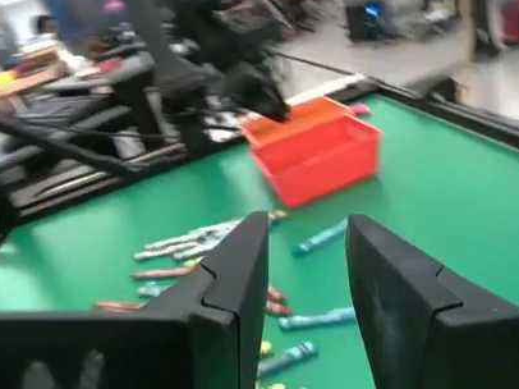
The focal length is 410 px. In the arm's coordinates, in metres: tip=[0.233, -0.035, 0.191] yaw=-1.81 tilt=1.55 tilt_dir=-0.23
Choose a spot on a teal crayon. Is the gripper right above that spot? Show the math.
Teal crayon: at (301, 352)
Where the gripper would land: below the picture
Offset right in the picture ≈ -0.049 m
Offset up in the picture ≈ 0.165 m
Picture right, in the arm's axes = (cos(yaw), sin(yaw)) = (cos(-1.81), sin(-1.81)) = (-0.237, -0.972)
Picture up, in the arm's axes = (-sin(yaw), cos(yaw)) = (0.972, -0.237)
Move = offset right × picture right + offset up × picture up = -0.049 × (-0.237, -0.972) + 0.165 × (0.972, -0.237) = (0.172, 0.009) m
Goal = tip + move = (0.233, -0.035) + (0.172, 0.009) = (0.405, -0.026) m
Length of the move = √(0.172² + 0.009²) = 0.172 m
Lined up (within 0.02 m)? 0.172 ≥ 0.02, so no
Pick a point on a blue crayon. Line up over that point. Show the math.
Blue crayon: at (340, 316)
Where the gripper would land: below the picture
Offset right in the picture ≈ -0.011 m
Offset up in the picture ≈ 0.201 m
Picture right, in the arm's axes = (cos(yaw), sin(yaw)) = (cos(-1.81), sin(-1.81)) = (-0.237, -0.972)
Picture up, in the arm's axes = (-sin(yaw), cos(yaw)) = (0.972, -0.237)
Move = offset right × picture right + offset up × picture up = -0.011 × (-0.237, -0.972) + 0.201 × (0.972, -0.237) = (0.198, -0.037) m
Goal = tip + move = (0.233, -0.035) + (0.198, -0.037) = (0.431, -0.072) m
Length of the move = √(0.198² + (-0.037)²) = 0.201 m
Already lined up (within 0.02 m)? 0.201 ≥ 0.02, so no
